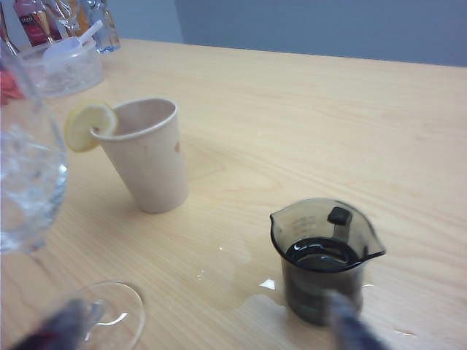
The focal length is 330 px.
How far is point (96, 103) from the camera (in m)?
0.27
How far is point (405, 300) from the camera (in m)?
0.22
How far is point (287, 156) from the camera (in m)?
0.37
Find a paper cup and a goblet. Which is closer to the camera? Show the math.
Paper cup: at (145, 152), depth ≈ 27.5 cm
Goblet: at (28, 182), depth ≈ 14.5 cm
Comparison: 14.5 < 27.5
Closer to the camera: goblet
